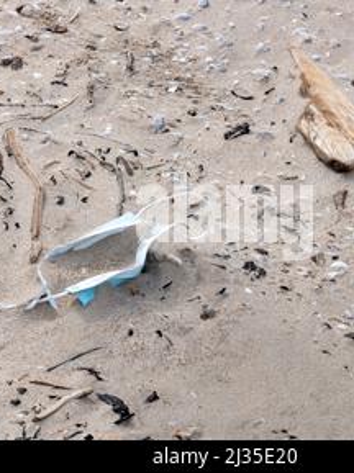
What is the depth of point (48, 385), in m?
2.523
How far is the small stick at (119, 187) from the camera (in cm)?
311.7
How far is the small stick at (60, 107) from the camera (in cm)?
343.7
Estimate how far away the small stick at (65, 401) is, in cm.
247.3
